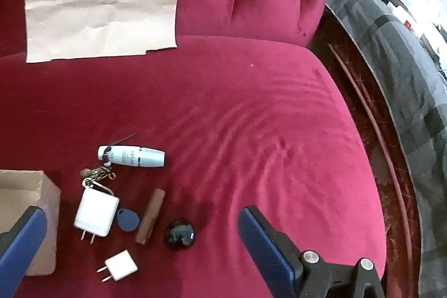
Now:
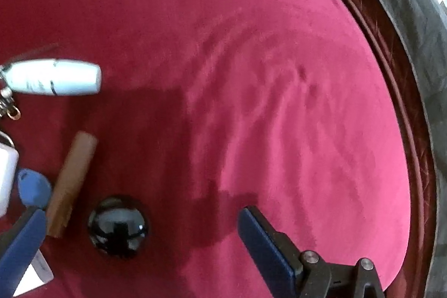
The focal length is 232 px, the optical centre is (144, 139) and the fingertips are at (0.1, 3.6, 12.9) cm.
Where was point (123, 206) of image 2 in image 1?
[183, 223]
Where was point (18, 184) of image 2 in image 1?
[117, 217]
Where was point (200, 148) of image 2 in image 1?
[218, 195]
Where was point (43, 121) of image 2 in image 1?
[129, 180]
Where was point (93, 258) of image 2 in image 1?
[163, 254]
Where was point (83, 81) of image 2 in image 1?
[156, 159]
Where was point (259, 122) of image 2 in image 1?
[252, 179]
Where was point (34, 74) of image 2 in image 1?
[126, 154]
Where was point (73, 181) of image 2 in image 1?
[154, 214]
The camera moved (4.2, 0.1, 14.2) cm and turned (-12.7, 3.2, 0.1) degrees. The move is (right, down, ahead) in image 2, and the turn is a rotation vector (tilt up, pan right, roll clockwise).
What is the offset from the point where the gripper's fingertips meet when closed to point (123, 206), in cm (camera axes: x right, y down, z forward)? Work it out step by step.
In image 1: (183, 223)
Lens distortion: too large to triangulate
Depth by eye ≈ 12.0 cm
Right of the camera = (x - centre x) · depth / focal length = (123 - 144) · 12.0 / 232 = -1.1 cm
Down from the camera = (y - centre y) · depth / focal length = (206 - 139) · 12.0 / 232 = 3.5 cm
Offset = (right, down, depth) - fingertips = (-1.1, 3.5, 12.0) - (0.1, 3.6, 12.9) = (-1.2, -0.1, -0.9) cm
Between the fingers? yes
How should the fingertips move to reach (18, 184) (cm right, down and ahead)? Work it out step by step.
In image 1: (117, 217)
Lens distortion: too large to triangulate
Depth by eye ≈ 14.9 cm
Right of the camera ≈ -9.2 cm
Down from the camera ≈ 3.3 cm
Offset = (right, down, depth) - fingertips = (-9.2, 3.3, 14.9) - (0.1, 3.6, 12.9) = (-9.3, -0.3, 2.0) cm
Between the fingers? no
